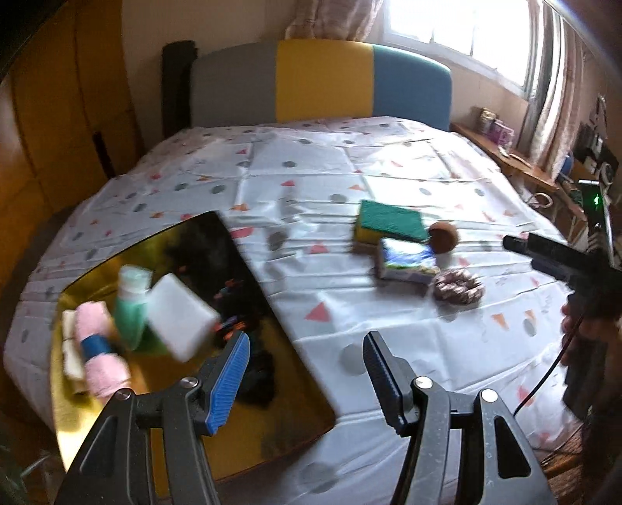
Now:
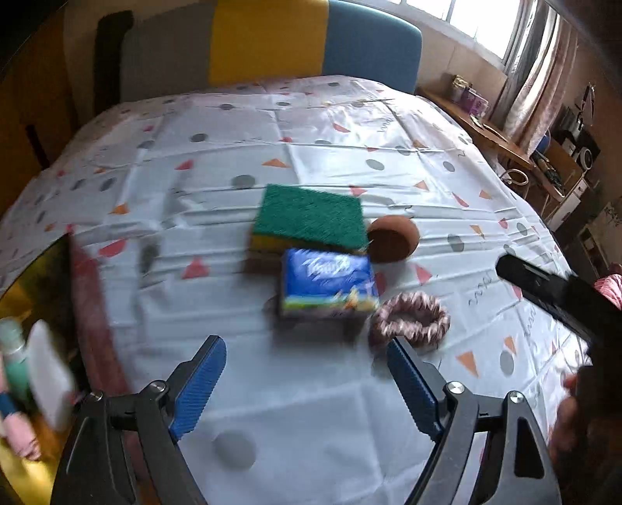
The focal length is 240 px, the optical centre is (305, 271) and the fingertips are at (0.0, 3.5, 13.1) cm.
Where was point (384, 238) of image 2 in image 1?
[438, 235]
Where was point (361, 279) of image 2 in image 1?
[427, 255]
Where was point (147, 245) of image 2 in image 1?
[276, 232]
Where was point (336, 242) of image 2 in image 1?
[410, 235]
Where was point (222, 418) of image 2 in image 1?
[346, 337]
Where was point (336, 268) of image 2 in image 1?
[412, 248]
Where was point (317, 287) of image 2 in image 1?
[403, 258]
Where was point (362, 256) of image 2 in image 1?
[426, 245]
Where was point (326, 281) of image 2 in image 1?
[407, 255]
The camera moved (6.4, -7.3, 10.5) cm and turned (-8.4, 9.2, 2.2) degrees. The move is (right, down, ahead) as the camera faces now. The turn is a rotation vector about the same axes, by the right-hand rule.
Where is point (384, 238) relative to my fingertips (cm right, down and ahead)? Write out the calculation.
Same point in image 1: (438, 235)
Lens distortion: too large to triangulate
Depth ≈ 21.0 cm
Right of the camera ≈ 7.2 cm
Down from the camera ≈ -3.0 cm
Offset = (right, down, depth) − fingertips = (7.2, -3.0, 21.0) − (0.0, 3.5, 13.1) = (7.2, -6.5, 7.9) cm
If I closed now, would that point be between the fingertips? no
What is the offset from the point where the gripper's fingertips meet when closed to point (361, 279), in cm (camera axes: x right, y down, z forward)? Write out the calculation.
Same point in image 1: (427, 255)
Lens distortion: small
With the camera's turn undone = (427, 255) rotated by (8.4, -9.2, -2.2) degrees = (382, 217)
Parallax in y = 217 − 279 = -62 px
Pixels from centre = 217 − 271 = -54 px
Depth = (focal length × move down − pixels from centre × move ahead) / parallax = (240 × (-7.3) − (-54) × 10.5) / (-62) = (-1752 − (-567)) / (-62) = -1185 / (-62) = 19.1 cm
Right of the camera = (x − centre x) × depth / focal length = (361 − 305) × 19.1 / 240 = 4.5 cm
Down from the camera = (y − centre y) × depth / focal length = (279 − 271) × 19.1 / 240 = 0.6 cm
Offset = (right, down, depth) − fingertips = (4.5, 0.6, 19.1) − (0.0, 3.5, 13.1) = (4.5, -2.9, 6.0) cm
If I closed now, would that point be between the fingertips? no
